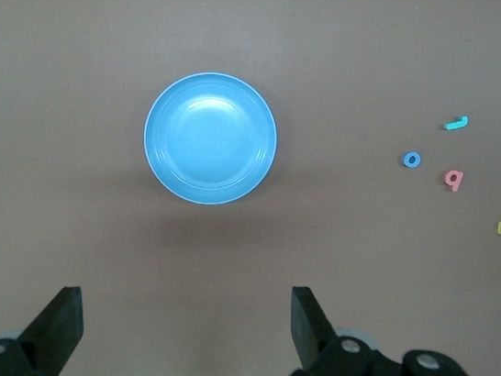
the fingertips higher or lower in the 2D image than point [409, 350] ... higher
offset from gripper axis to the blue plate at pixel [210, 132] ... right 1.0 cm, up 7.0 cm
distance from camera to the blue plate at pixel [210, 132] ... 54.6 cm
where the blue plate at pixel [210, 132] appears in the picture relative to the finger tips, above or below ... above
